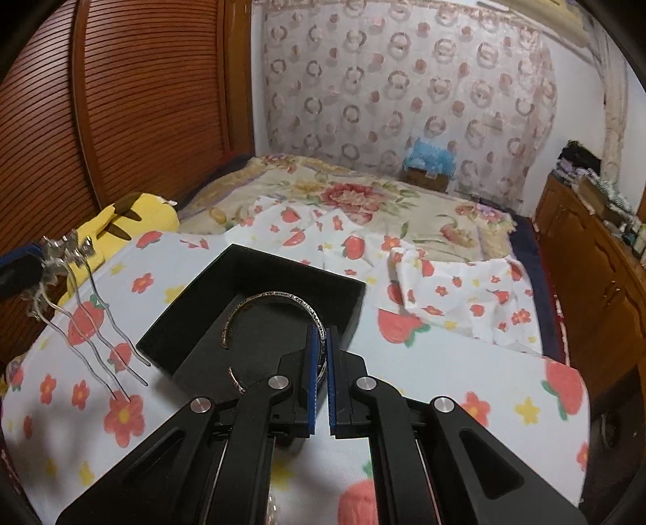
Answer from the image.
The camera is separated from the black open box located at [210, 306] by 21 cm.
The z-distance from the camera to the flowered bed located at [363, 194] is 105 cm.
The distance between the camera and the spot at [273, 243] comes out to 72 cm.
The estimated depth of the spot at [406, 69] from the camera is 124 cm.
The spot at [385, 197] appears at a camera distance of 103 cm.
